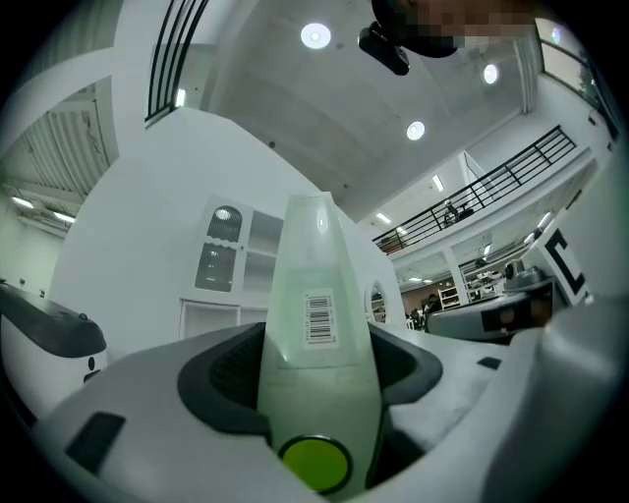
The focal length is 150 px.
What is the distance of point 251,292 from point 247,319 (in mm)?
188

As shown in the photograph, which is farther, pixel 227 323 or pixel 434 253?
pixel 434 253

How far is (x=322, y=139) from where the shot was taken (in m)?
3.72

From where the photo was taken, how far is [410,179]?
4054mm

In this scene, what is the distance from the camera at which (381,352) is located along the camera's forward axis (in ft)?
0.24

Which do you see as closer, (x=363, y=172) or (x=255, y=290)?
(x=255, y=290)

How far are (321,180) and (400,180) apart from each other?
2.69m

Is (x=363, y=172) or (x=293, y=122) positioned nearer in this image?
(x=293, y=122)

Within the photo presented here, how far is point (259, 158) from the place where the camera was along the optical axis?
1.60 metres

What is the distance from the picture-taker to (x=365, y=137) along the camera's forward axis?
143.61 inches

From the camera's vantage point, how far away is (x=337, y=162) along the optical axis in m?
4.42

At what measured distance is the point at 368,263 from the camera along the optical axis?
80.06 inches

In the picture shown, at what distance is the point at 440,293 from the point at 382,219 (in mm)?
4560

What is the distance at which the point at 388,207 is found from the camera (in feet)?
17.28

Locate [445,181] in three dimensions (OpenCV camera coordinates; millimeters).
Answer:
(4697, -2476, 3973)

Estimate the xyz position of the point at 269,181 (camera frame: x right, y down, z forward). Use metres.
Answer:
(-0.494, -0.777, 1.538)

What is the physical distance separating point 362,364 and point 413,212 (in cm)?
659.9

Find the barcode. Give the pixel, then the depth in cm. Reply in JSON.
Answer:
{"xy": [320, 318], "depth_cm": 9.3}
